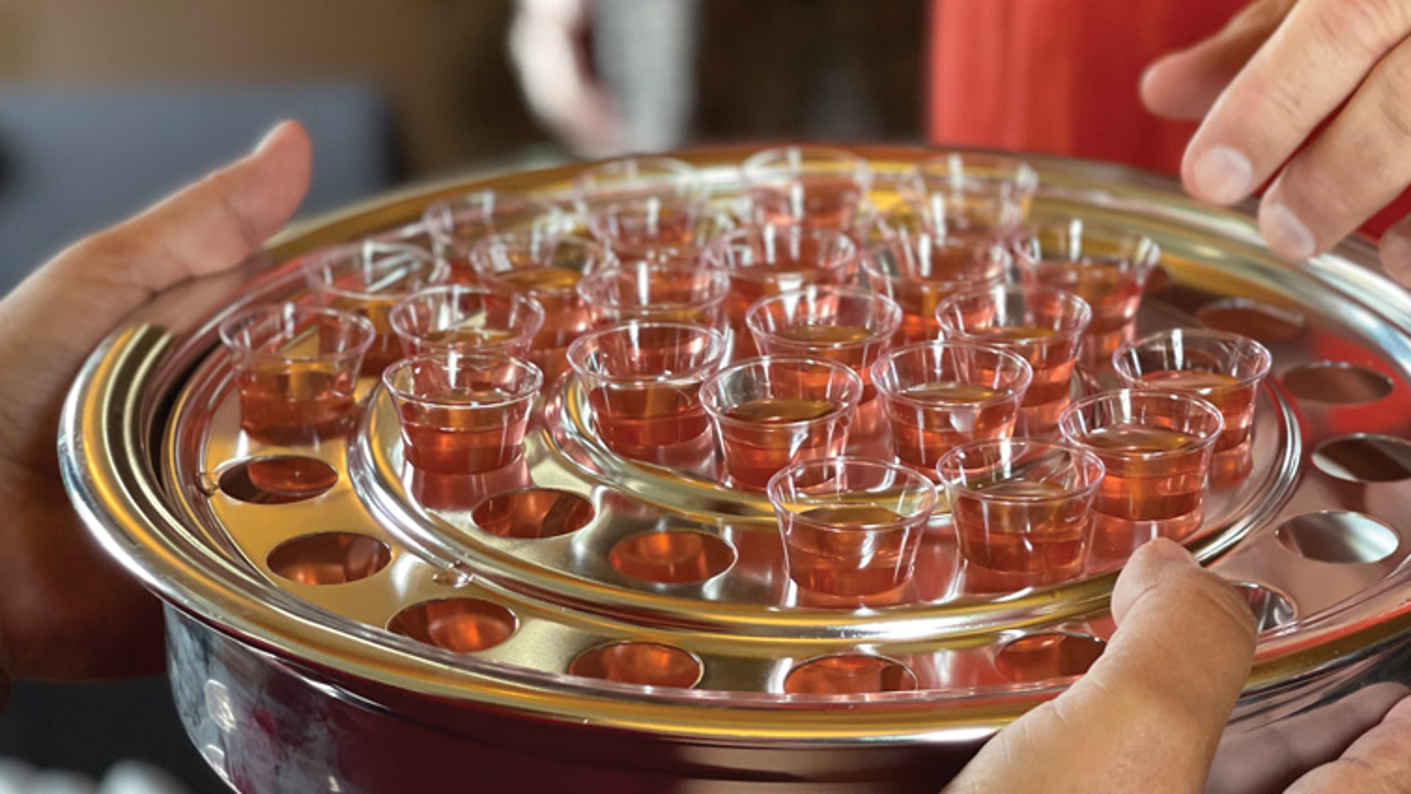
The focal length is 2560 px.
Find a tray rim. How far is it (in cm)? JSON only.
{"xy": [554, 695], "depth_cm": 45.7}
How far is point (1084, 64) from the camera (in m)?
0.788
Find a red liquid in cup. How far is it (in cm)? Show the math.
Position in the image: (464, 432)
Edges: (404, 434), (527, 430)
Size in pixels = sqrt((527 - 404)^2 + (434 - 430)^2) = 123 px
Actual size: about 2.7 cm
Depth = focal length * actual size / size in pixels = 2560 * 2.7 / 123 = 56.2 cm
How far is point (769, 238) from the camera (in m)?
0.645
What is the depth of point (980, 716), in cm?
45.6
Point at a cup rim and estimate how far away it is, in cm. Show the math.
Position in the image: (855, 460)
Edges: (770, 477), (940, 496)
Size in pixels = sqrt((940 - 770)^2 + (496 - 477)^2) = 171 px
Actual size: about 3.5 cm
Depth = focal length * actual size / size in pixels = 2560 * 3.5 / 171 = 52.4 cm
